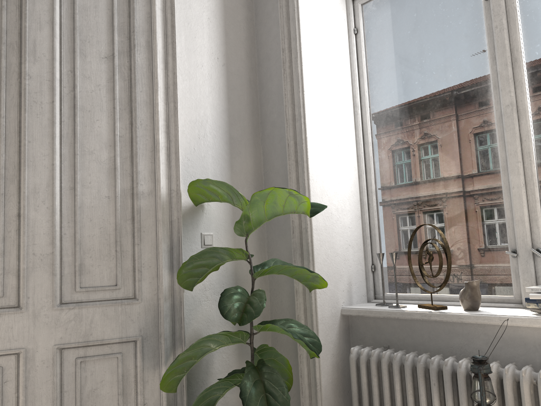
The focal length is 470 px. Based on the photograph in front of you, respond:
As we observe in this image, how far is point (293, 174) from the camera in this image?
8.52ft

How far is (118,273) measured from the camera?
2211 mm

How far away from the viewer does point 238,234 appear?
7.18 ft

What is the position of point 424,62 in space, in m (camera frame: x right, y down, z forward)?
(0.87, -0.82, 2.64)

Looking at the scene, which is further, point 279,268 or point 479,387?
point 279,268

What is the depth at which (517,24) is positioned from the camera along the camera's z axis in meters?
2.28

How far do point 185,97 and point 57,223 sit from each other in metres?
0.91

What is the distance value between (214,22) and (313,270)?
151cm

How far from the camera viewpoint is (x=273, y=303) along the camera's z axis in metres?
2.71

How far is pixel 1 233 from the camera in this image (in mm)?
2061

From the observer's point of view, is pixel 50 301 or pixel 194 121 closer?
pixel 50 301

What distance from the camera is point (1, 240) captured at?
2.06 m

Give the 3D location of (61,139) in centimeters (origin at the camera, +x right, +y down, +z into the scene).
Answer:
(-98, -32, 220)

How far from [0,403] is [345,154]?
2.13 meters

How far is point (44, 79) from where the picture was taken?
2.19 meters

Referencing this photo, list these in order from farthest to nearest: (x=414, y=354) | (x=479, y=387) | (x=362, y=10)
1. (x=362, y=10)
2. (x=414, y=354)
3. (x=479, y=387)

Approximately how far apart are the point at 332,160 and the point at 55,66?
4.95 ft

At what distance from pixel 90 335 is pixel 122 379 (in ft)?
0.83

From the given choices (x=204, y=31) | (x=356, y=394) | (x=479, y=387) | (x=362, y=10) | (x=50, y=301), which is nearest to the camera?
(x=479, y=387)

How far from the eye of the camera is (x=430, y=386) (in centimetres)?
220

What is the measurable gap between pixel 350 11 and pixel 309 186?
124cm

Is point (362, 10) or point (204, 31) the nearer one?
point (204, 31)

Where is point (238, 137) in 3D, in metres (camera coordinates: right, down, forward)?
(-0.19, -0.40, 2.72)
